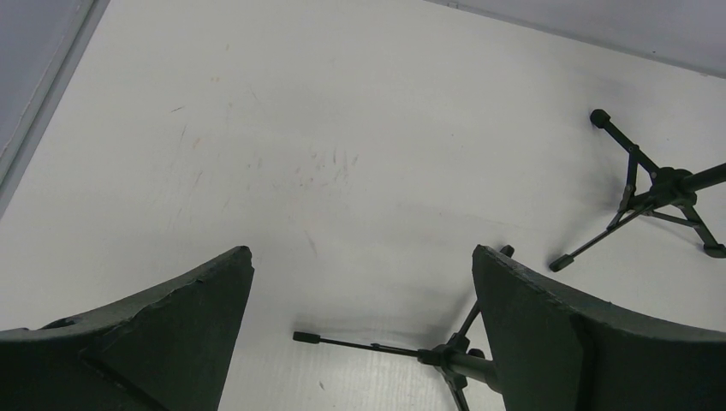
Q: Distance of pixel <258, 208> relative to pixel <687, 203>? Use cm.
A: 39 cm.
Q: Next, the distance between pixel <520, 288> and pixel <107, 56>. Use cm.
A: 44 cm.
Q: Could you figure out which of pixel <520, 288> and pixel <70, 44> is farther away?
A: Pixel <70, 44>.
Q: how far is pixel <406, 189> from pixel <706, 295> in real life
Use cm.
A: 33 cm.
Q: How far back from the lens is pixel <706, 295>? Use cm.
A: 37 cm.
Q: Range to pixel <406, 189>? Use cm.
A: 36 cm.
Q: From the camera, how far is pixel <258, 208>? Use cm.
A: 34 cm.
Q: Estimate how far from the lens pixel <687, 203> is. Use cm.
A: 33 cm.
